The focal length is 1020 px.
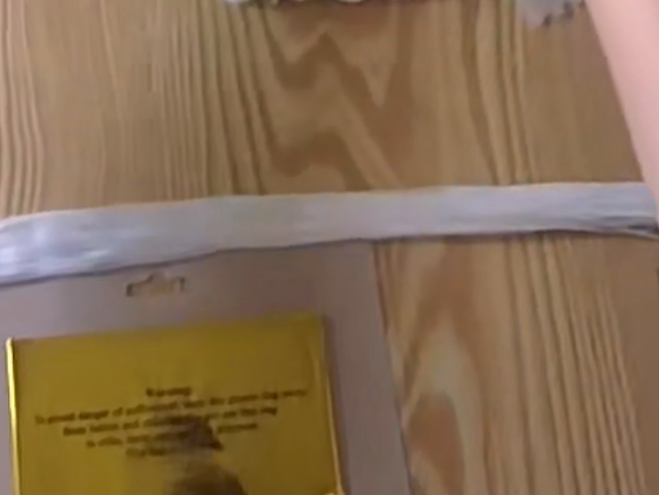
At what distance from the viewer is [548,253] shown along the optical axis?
0.476 meters

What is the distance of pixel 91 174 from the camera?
1.496 feet

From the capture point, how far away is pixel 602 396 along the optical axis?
0.466 metres

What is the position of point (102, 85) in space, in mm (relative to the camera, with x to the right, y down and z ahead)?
(-105, -75, 464)

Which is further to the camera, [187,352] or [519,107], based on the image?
[519,107]

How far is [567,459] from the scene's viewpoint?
0.459 metres

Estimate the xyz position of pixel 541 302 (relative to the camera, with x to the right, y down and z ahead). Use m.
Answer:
(0.094, 0.025, 0.472)

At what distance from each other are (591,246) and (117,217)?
0.700ft

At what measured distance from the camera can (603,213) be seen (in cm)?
47.1

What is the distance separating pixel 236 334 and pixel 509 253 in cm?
13.0

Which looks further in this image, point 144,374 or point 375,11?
point 375,11

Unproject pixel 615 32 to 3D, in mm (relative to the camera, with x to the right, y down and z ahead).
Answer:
(106, -81, 407)

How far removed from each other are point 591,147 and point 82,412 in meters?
0.258

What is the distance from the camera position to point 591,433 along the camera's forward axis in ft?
1.518

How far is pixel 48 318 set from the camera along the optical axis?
43.5cm

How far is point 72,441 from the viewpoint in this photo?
42.0 cm

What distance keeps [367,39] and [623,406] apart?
0.660 feet

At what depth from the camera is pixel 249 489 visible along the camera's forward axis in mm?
431

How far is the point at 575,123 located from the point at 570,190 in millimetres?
36

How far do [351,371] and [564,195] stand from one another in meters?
0.123

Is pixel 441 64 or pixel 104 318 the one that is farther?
pixel 441 64
